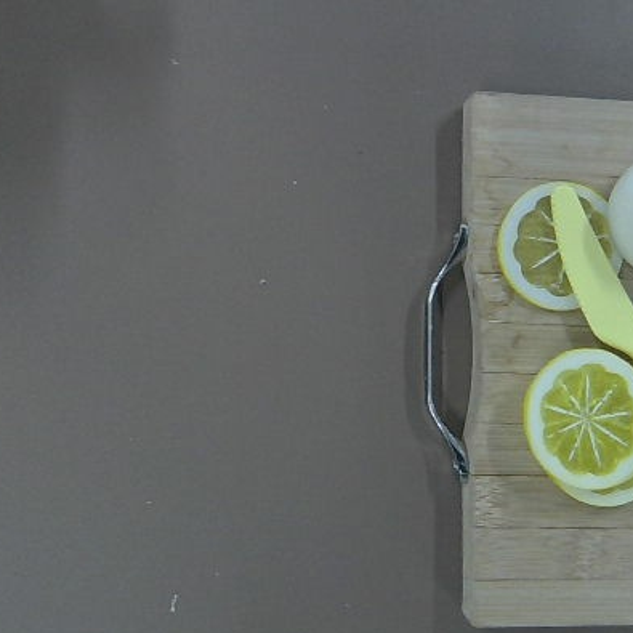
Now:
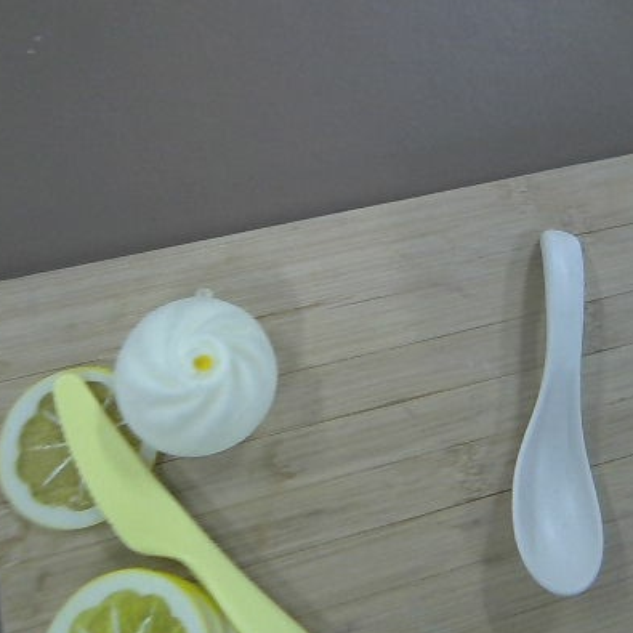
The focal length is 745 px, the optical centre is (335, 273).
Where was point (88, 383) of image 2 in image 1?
[578, 197]
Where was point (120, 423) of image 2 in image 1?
[601, 236]
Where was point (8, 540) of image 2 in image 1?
[496, 303]
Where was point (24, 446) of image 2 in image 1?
[521, 233]
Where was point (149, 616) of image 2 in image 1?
[612, 389]
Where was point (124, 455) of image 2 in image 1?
[602, 262]
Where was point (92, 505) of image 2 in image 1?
[567, 294]
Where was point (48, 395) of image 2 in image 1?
[546, 197]
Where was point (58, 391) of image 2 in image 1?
[555, 197]
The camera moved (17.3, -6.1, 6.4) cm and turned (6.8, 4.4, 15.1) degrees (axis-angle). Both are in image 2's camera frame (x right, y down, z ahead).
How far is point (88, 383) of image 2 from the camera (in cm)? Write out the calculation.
Match in image 1: (578, 197)
Lens distortion: small
Without the rotation = (578, 197) rotated by (-6.8, -4.4, -15.1) degrees = (499, 234)
Shift in x = 499 − 88 = 411 px
Pixels from centre = 499 − 335 = 164 px
Depth = (focal length × move right − pixels from centre × move ahead) / shift = (745 × 17.3 − 164 × 6.4) / 411 = (12888.5 − 1049.6) / 411 = 11838.9 / 411 = 28.8 cm
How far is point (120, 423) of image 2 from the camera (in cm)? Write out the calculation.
Match in image 1: (601, 236)
Lens distortion: small
Without the rotation = (601, 236) rotated by (-6.8, -4.4, -15.1) degrees = (531, 265)
Shift in x = 531 − 120 = 411 px
Pixels from centre = 531 − 335 = 196 px
Depth = (focal length × move right − pixels from centre × move ahead) / shift = (745 × 17.3 − 196 × 6.4) / 411 = (12888.5 − 1254.4) / 411 = 11634.1 / 411 = 28.3 cm
